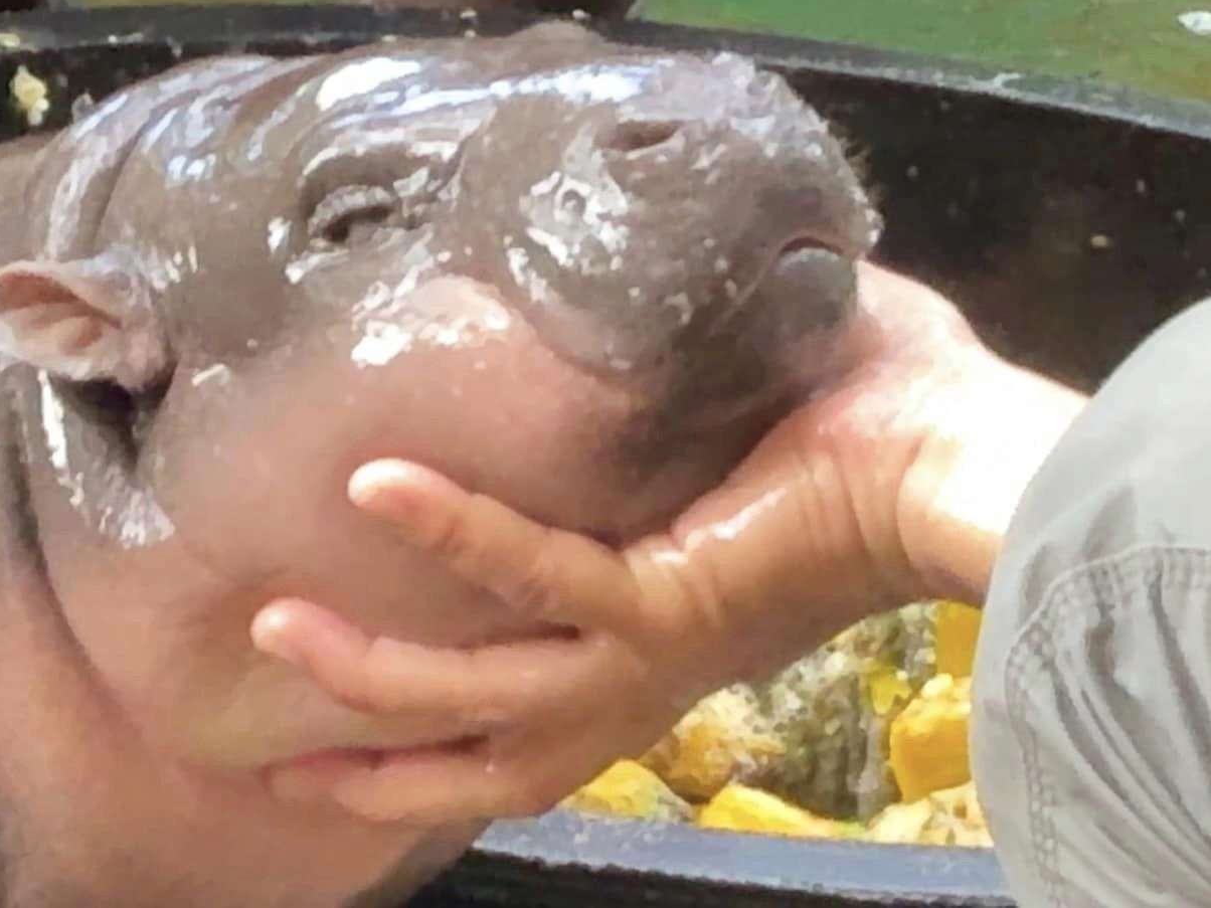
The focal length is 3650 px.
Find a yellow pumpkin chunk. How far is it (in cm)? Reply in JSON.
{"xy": [765, 814], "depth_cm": 88.5}
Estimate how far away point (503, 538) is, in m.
0.521
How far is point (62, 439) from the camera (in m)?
0.567
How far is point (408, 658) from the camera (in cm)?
53.5
